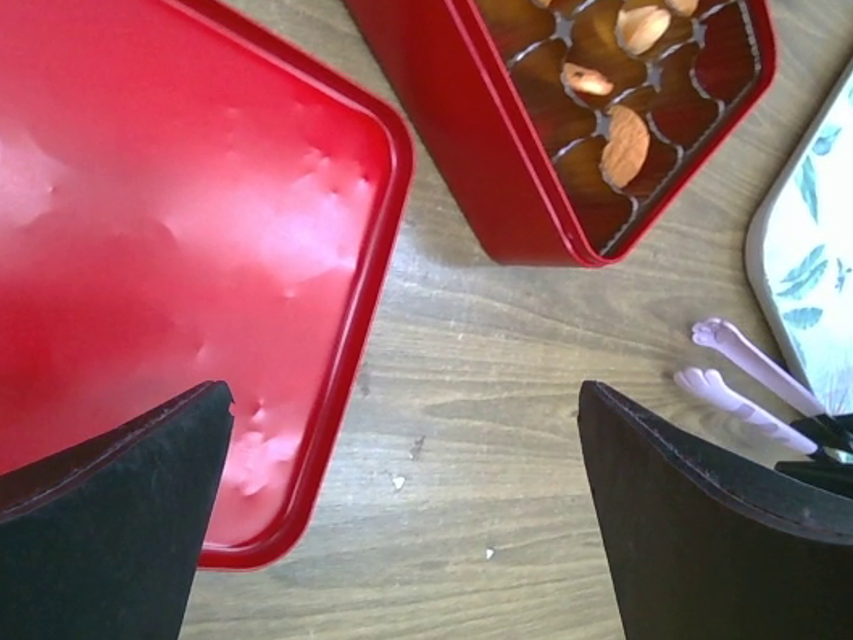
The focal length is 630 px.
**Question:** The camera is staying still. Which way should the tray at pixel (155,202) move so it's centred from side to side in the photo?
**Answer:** Right.

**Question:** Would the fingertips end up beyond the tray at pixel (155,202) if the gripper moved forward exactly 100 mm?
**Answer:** Yes.

